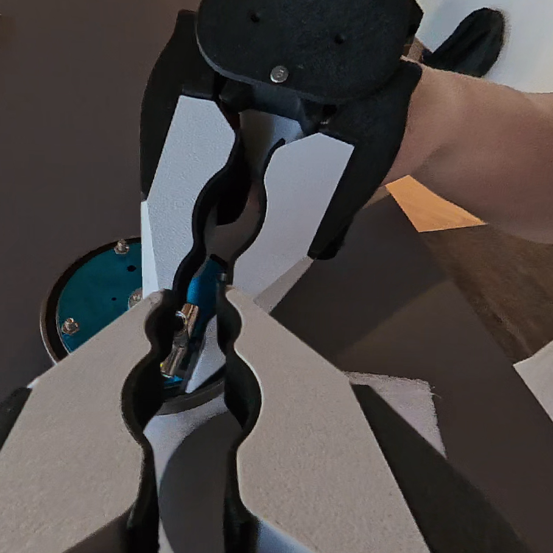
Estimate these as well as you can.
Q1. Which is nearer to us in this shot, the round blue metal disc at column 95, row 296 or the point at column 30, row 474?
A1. point at column 30, row 474

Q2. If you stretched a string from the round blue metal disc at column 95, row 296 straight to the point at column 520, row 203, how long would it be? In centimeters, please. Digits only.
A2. 25.4

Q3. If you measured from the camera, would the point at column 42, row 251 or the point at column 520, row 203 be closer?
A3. point at column 42, row 251

